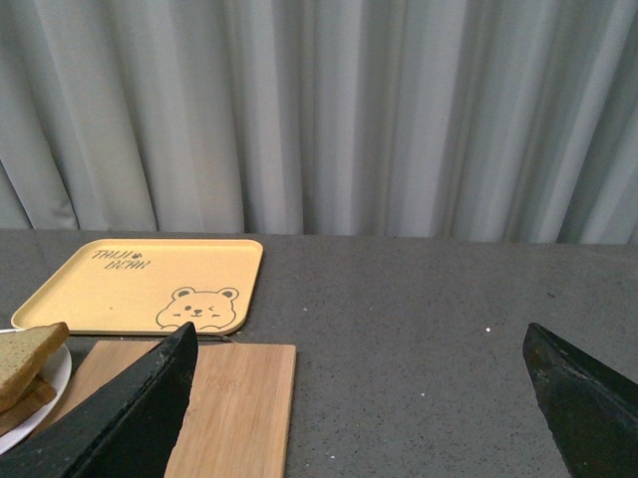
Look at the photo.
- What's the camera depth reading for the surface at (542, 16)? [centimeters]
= 54.5
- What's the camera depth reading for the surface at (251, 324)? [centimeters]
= 52.1
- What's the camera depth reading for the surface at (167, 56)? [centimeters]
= 57.4
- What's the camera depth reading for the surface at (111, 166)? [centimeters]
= 66.4
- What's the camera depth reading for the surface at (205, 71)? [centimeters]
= 59.0
